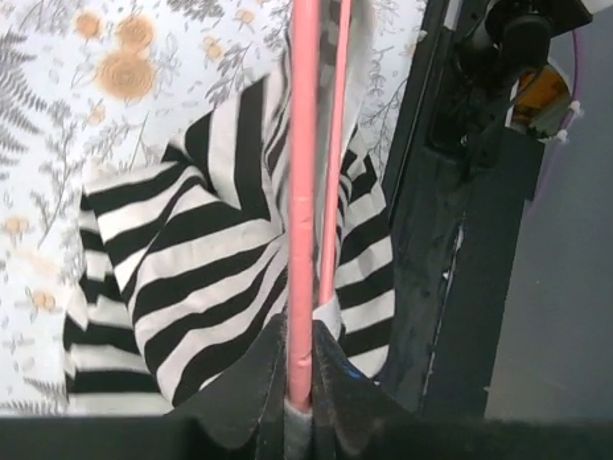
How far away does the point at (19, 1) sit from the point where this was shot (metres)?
about 0.44 metres
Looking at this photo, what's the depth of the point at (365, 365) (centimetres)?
about 38 centimetres
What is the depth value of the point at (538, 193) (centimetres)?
about 49 centimetres
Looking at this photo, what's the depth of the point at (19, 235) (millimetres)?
about 389 millimetres
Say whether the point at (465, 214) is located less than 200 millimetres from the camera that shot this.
nope
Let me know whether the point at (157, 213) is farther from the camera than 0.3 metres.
yep
